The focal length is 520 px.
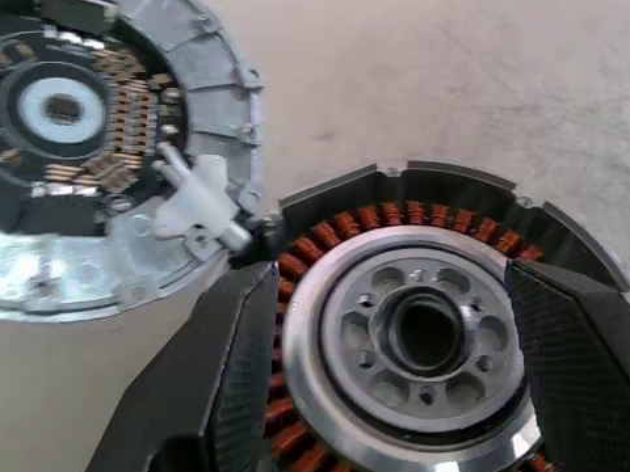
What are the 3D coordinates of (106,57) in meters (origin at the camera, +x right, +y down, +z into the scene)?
(-0.047, -0.041, 0.119)

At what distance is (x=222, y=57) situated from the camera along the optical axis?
0.13 m

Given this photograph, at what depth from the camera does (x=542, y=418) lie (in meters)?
0.09

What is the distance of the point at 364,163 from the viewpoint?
0.567ft

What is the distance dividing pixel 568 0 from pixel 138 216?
222 mm

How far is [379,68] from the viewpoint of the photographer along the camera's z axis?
204mm

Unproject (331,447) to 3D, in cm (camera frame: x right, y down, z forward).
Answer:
(0.3, 4.0, 9.7)

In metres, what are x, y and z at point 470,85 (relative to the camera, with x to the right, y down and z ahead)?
(0.060, -0.058, 0.196)

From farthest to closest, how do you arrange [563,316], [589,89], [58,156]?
1. [589,89]
2. [58,156]
3. [563,316]

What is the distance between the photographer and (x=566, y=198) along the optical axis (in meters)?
0.16

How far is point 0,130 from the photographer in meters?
0.10

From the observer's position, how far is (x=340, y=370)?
0.340 feet

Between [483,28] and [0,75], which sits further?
[483,28]

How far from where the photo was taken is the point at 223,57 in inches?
5.17

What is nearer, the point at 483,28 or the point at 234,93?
the point at 234,93

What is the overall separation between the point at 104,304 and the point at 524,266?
8.5cm

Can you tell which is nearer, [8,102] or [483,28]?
[8,102]

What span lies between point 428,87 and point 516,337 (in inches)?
4.66

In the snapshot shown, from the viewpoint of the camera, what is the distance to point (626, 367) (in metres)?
0.06

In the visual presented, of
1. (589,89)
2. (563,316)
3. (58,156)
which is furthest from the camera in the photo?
(589,89)

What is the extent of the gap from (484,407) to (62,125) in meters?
0.10

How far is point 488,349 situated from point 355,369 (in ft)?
0.09

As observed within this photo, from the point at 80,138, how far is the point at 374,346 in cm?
7.6
